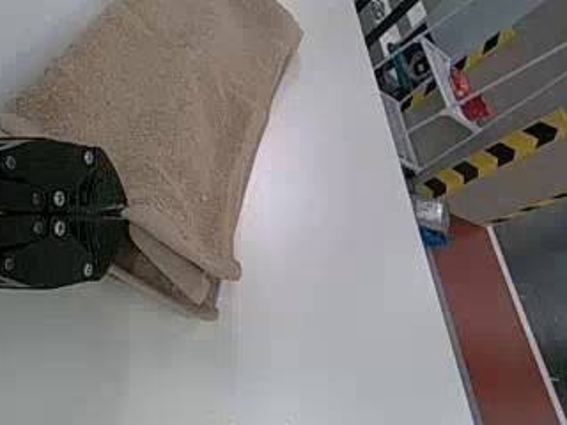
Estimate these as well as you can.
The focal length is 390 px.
> Which of these is closer to the viewer: the surface at column 142, row 355 or the surface at column 516, row 50?
surface at column 142, row 355
> Report the point-to-point distance between the surface at column 247, row 18 and the surface at column 197, row 55. Use millimeters. Just the number.
122
> Tell me the distance from the camera to the surface at column 247, row 18. Use millimeters. Just the number.
427
